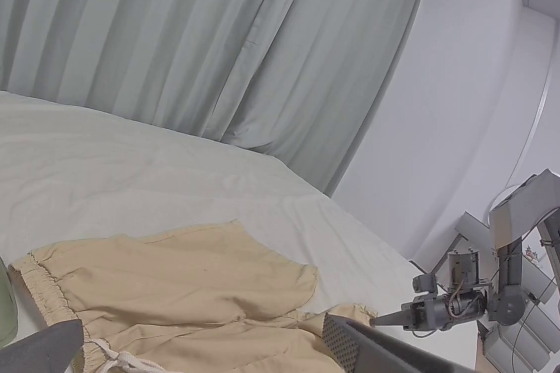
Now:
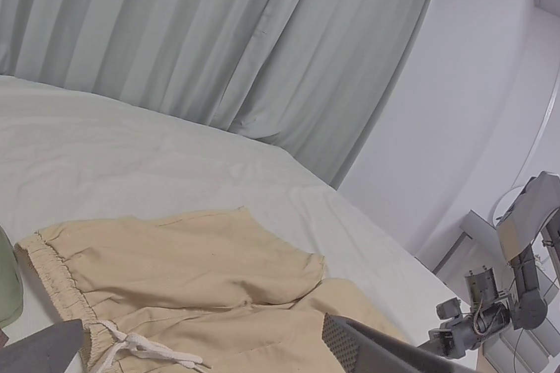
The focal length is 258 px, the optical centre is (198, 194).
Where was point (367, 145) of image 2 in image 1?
[360, 151]
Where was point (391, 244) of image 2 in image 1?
[386, 249]
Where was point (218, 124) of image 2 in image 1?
[211, 135]
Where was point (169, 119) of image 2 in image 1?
[162, 131]
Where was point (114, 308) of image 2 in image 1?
[106, 326]
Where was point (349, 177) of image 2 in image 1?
[342, 184]
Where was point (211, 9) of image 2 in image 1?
[202, 21]
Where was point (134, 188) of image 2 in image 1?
[126, 205]
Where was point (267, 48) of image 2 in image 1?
[258, 58]
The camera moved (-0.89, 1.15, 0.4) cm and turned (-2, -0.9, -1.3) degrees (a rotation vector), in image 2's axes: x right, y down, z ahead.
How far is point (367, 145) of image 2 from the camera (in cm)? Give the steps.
Match in image 1: (360, 151)
Lens distortion: too large to triangulate
Depth ≈ 188.2 cm
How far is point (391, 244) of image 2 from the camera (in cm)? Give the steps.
Match in image 1: (386, 249)
Lens distortion: too large to triangulate
Depth ≈ 91.0 cm
